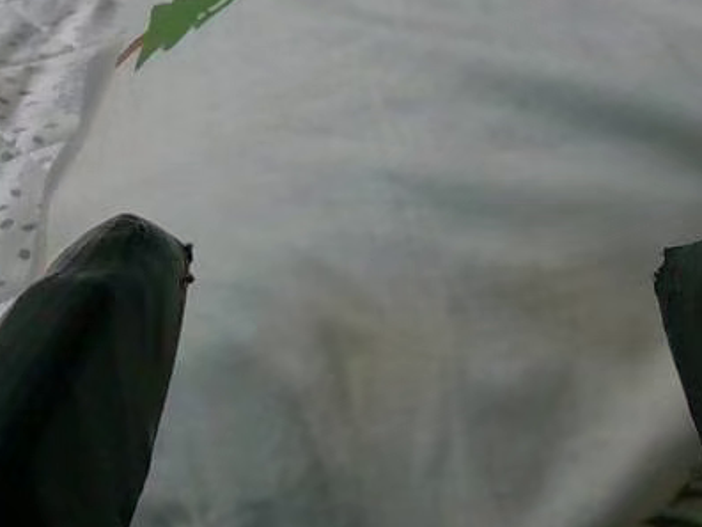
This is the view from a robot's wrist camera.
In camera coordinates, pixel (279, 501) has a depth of 19.2 cm.
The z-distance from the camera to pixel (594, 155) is 17.3 cm.
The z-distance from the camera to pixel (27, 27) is 53.3 cm.
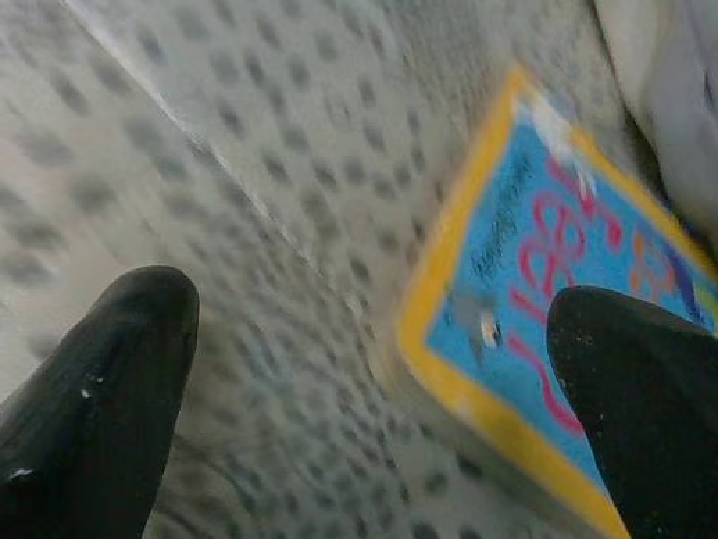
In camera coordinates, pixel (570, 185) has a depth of 20.6 cm.
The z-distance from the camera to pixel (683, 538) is 6.9 cm.
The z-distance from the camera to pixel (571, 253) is 18.7 cm.
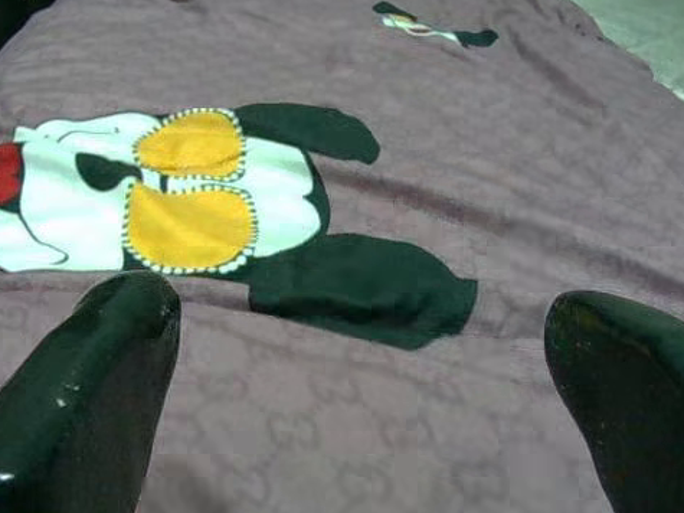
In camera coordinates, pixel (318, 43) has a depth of 54.3 cm.
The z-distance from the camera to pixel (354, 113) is 42.7 cm.
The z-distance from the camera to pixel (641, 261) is 30.5 cm.
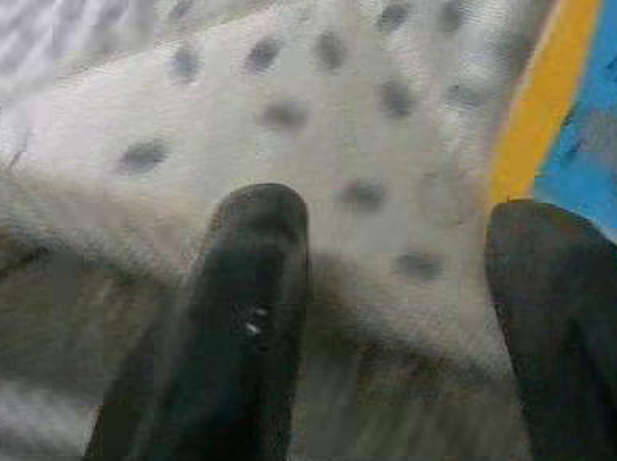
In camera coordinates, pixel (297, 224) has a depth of 9.7 cm.
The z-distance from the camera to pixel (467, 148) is 11.9 cm.
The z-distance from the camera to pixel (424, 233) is 11.1 cm.
